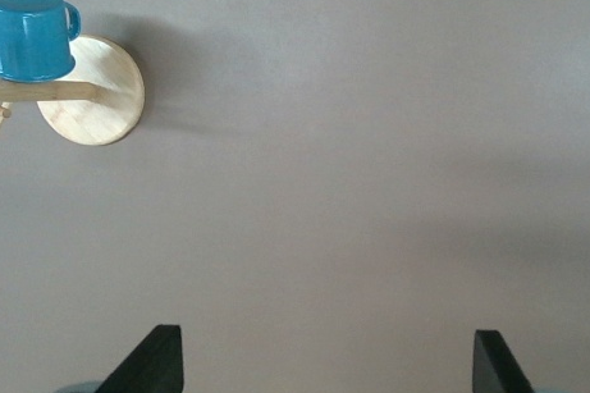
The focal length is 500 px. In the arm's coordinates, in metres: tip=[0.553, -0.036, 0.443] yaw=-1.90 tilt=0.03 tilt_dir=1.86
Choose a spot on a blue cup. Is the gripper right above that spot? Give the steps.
Blue cup: at (30, 24)
Where the gripper would land: (361, 182)
Offset right in the image: about -0.284 m
Offset up in the image: about 0.165 m
Image right, in the arm's axes = (cos(yaw), sin(yaw)) = (cos(-1.90), sin(-1.90)) = (-0.323, -0.946)
Image up, in the arm's axes = (-sin(yaw), cos(yaw)) = (0.946, -0.323)
Move = offset right * image right + offset up * image up = -0.284 * (-0.323, -0.946) + 0.165 * (0.946, -0.323) = (0.248, 0.215) m
Goal = tip + move = (0.553, -0.036) + (0.248, 0.215) = (0.801, 0.179) m
Length of the move = sqrt(0.248^2 + 0.215^2) = 0.328 m
Lined up (within 0.02 m)? 0.328 >= 0.02, so no
